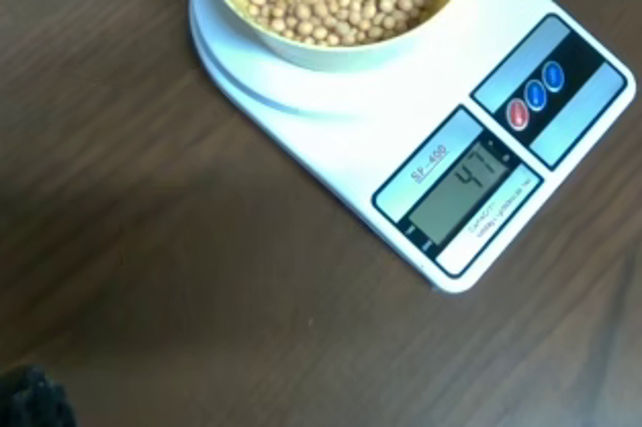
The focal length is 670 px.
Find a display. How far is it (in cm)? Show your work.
Pixel: (473, 176)
Endpoints: (424, 231), (491, 157)
Span in the image = sqrt((491 - 424)^2 + (231 - 157)^2) = 100 px
True span ≈ 4.9 cm
Distance from the camera = focal length * true span / span in the image = 670 * 4.9 / 100 = 32.8 cm
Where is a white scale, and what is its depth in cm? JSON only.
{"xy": [446, 135], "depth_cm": 32.0}
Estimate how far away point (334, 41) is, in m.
0.30
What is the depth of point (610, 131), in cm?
34.7
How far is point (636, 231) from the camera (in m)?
0.33
